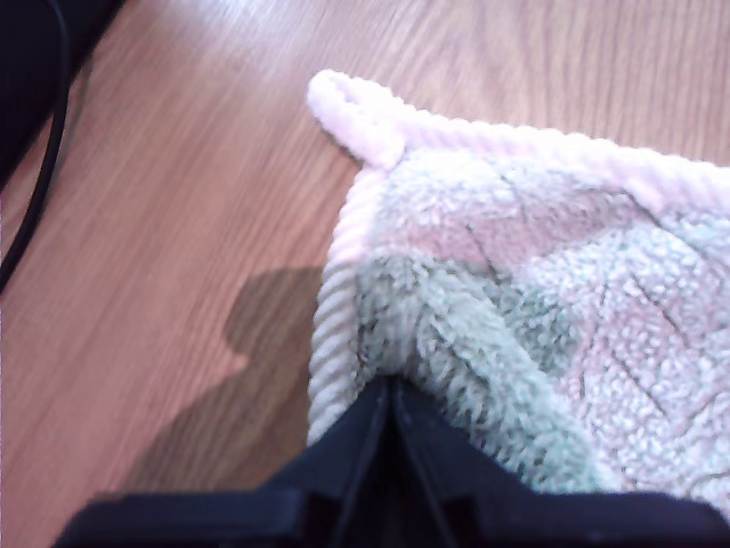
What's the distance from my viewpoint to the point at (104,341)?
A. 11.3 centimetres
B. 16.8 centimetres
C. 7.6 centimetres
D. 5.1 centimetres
B
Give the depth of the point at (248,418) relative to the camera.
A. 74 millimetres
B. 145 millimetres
B
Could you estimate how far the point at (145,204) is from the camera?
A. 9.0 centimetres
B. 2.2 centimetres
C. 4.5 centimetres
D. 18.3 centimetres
D
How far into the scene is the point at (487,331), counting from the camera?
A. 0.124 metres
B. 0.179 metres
A
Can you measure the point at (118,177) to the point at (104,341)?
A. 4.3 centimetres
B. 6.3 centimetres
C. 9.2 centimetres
B
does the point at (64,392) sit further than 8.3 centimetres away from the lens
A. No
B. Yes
B
